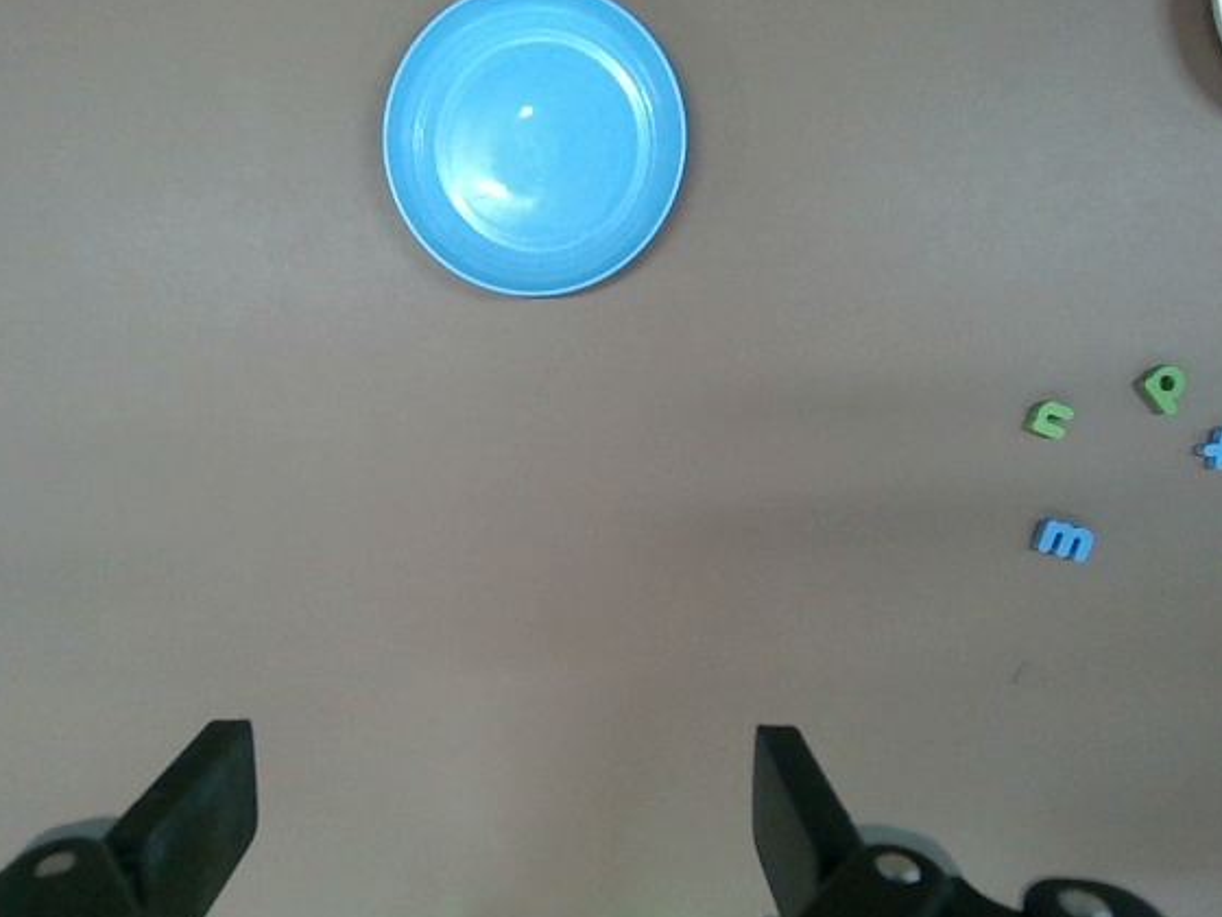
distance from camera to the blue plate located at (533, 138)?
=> Around 57.1 cm.
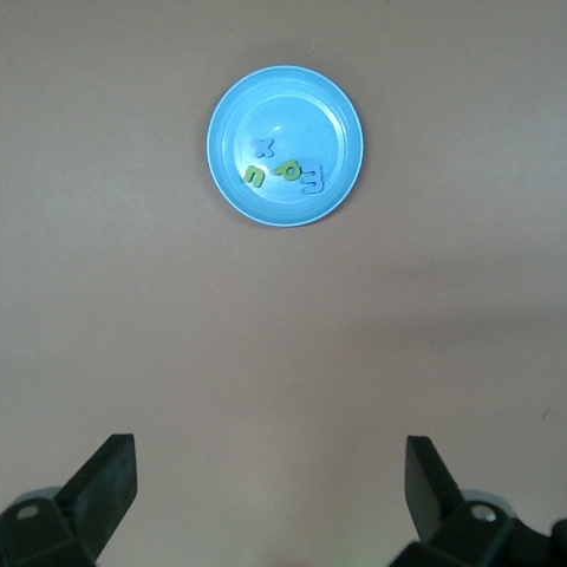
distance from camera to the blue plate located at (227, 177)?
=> Around 59.8 cm.
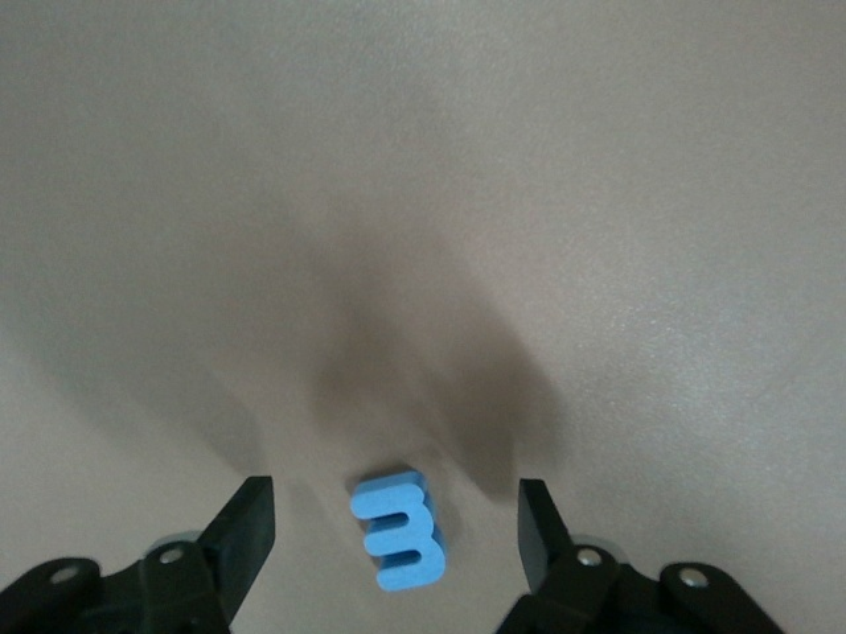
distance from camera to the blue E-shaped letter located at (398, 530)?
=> Around 15.9 cm.
